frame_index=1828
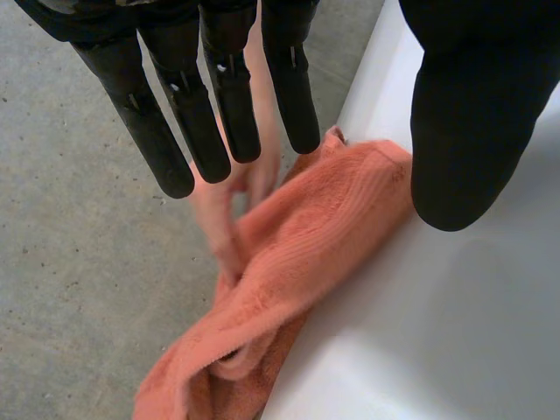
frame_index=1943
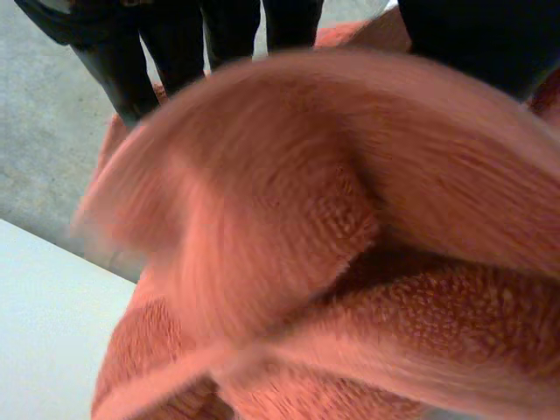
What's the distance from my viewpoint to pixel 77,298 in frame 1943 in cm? 37
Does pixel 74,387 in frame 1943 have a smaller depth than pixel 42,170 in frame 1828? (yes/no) Yes.
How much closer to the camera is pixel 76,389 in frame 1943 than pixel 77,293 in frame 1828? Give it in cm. 10
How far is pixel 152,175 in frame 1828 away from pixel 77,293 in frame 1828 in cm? 16
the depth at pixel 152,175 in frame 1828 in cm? 42
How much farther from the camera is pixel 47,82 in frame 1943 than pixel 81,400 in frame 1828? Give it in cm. 6
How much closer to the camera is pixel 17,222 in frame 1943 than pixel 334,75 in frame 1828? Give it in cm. 8
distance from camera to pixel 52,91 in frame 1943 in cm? 42
